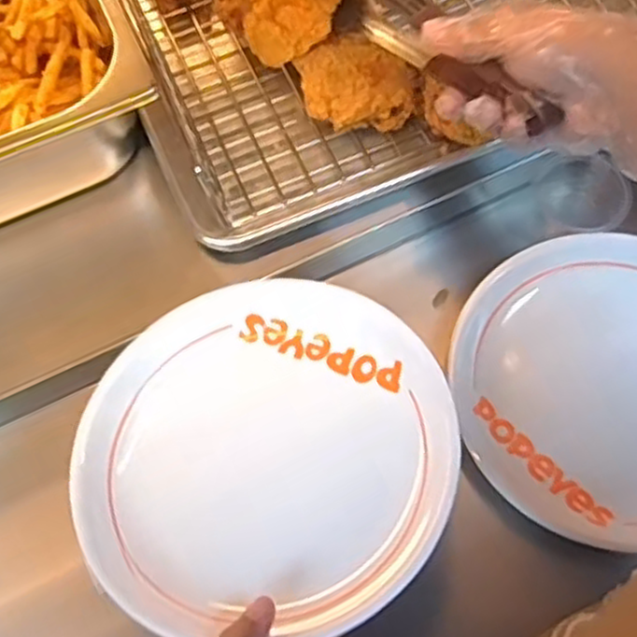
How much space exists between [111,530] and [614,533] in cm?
30.7

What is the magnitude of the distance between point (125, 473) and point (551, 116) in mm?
329

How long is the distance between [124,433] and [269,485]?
0.315 feet

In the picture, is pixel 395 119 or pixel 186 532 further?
pixel 395 119

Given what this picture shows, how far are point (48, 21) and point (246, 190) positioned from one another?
0.731 ft

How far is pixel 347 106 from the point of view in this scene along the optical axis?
523 millimetres

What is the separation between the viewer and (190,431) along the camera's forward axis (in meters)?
0.469

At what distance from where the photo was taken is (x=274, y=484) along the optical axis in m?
0.448

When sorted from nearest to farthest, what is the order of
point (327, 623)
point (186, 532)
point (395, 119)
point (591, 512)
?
point (327, 623) → point (186, 532) → point (591, 512) → point (395, 119)

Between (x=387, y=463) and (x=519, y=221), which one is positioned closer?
(x=387, y=463)

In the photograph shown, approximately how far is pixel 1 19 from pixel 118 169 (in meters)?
0.174

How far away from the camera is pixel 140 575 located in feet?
1.348

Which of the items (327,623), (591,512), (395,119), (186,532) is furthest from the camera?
(395,119)

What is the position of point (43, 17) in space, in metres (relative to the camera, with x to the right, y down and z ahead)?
(-0.222, -0.244, 0.602)

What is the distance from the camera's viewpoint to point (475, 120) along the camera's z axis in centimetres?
44.2

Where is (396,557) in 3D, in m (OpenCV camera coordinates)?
(0.043, 0.131, 0.405)

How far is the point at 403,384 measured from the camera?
1.504 feet

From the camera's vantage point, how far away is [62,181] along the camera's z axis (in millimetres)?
569

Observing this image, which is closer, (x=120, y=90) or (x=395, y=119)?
(x=120, y=90)

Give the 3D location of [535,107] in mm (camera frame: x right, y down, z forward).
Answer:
(126, -122, 419)

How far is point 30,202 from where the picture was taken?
0.566 m

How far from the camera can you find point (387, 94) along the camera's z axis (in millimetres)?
530

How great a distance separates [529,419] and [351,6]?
0.356m
